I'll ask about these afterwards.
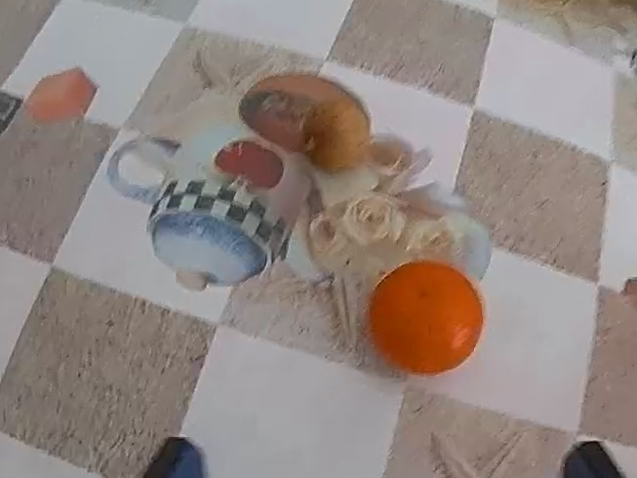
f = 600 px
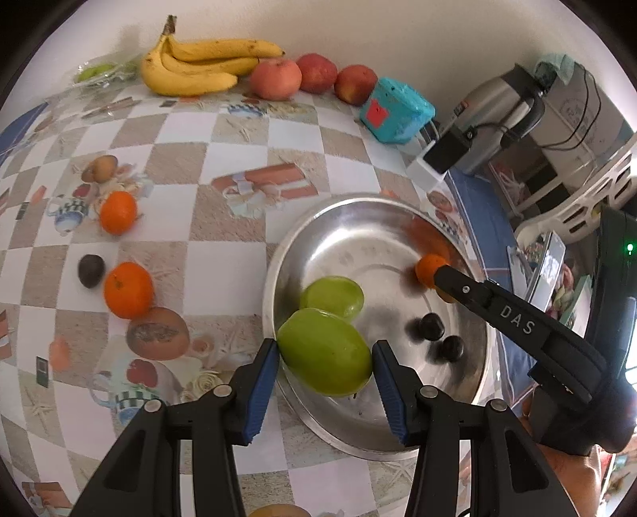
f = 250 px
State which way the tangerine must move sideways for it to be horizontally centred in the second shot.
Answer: right
